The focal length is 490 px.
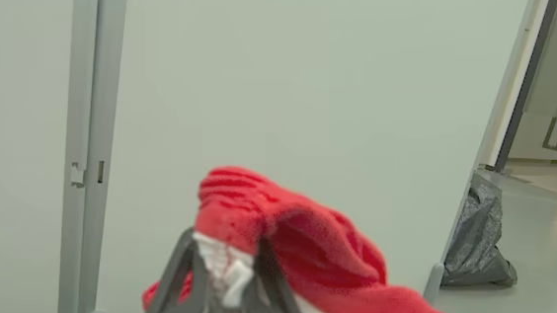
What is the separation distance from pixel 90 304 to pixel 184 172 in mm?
253

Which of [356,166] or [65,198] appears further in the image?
[356,166]

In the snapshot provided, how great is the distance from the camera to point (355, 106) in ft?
3.076

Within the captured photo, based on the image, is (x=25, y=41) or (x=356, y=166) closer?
(x=25, y=41)

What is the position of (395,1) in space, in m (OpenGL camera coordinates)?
(0.201, 0.270, -0.931)

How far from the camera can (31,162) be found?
1.909 ft

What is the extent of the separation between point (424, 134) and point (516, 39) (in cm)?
29.3

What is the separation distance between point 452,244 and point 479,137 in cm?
55.4

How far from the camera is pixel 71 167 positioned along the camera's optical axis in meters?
0.618

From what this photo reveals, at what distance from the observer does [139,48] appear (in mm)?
652

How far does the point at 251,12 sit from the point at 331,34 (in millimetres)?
169

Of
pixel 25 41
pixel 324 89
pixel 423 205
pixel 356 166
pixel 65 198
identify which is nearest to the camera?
pixel 25 41

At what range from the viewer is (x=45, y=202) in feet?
1.986

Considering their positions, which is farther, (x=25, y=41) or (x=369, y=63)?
(x=369, y=63)

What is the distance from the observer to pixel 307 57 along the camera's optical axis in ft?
2.755

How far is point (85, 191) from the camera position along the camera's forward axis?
64.1 cm

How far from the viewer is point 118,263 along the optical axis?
27.92 inches

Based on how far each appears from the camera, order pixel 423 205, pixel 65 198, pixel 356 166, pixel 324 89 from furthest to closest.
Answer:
pixel 423 205
pixel 356 166
pixel 324 89
pixel 65 198

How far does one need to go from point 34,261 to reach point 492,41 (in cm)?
101.5

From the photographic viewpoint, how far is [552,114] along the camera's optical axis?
4315 millimetres

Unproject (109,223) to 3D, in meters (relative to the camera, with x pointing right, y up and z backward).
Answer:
(-0.252, -0.098, -0.685)

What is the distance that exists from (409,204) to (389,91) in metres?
0.288

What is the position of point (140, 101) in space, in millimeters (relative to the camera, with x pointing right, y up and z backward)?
(-193, 78, -670)
